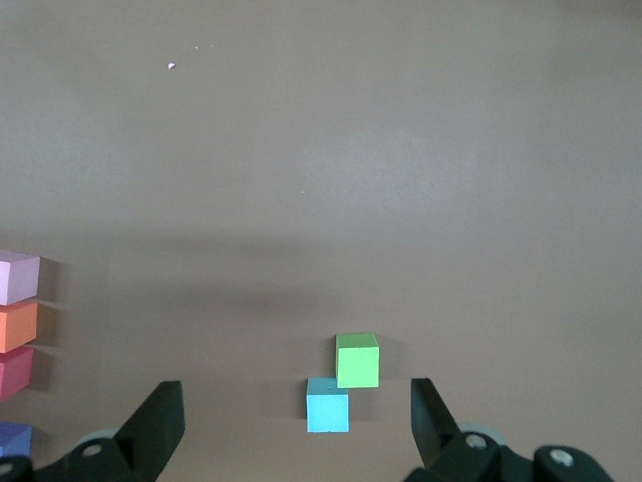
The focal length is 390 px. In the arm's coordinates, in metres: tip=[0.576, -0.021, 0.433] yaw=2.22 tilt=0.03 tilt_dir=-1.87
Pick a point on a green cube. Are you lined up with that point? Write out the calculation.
Green cube: at (357, 350)
Spot straight below the gripper: (318, 255)
Gap right in the image ≈ 0.055 m
Gap up in the image ≈ -0.132 m
Image right, in the arm's axes = (cos(yaw), sin(yaw)) = (cos(2.22), sin(2.22)) = (-0.605, 0.797)
Image up, in the arm's axes = (-sin(yaw), cos(yaw)) = (-0.797, -0.605)
Move = gap right × image right + gap up × image up = 0.055 × (-0.605, 0.797) + (-0.132) × (-0.797, -0.605) = (0.072, 0.124) m
Goal = tip + move = (0.576, -0.021) + (0.072, 0.124) = (0.648, 0.103) m
Distance to move = √(0.072² + 0.124²) = 0.143 m
Lined up (within 0.02 m)? 0.143 ≥ 0.02, so no
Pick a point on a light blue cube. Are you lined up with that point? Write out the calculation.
Light blue cube: at (328, 414)
Spot straight below the gripper: (318, 255)
Gap right in the image ≈ 0.012 m
Gap up in the image ≈ -0.229 m
Image right, in the arm's axes = (cos(yaw), sin(yaw)) = (cos(2.22), sin(2.22)) = (-0.605, 0.797)
Image up, in the arm's axes = (-sin(yaw), cos(yaw)) = (-0.797, -0.605)
Move = gap right × image right + gap up × image up = 0.012 × (-0.605, 0.797) + (-0.229) × (-0.797, -0.605) = (0.175, 0.148) m
Goal = tip + move = (0.576, -0.021) + (0.175, 0.148) = (0.751, 0.127) m
Distance to move = √(0.175² + 0.148²) = 0.229 m
Lined up (within 0.02 m)? 0.229 ≥ 0.02, so no
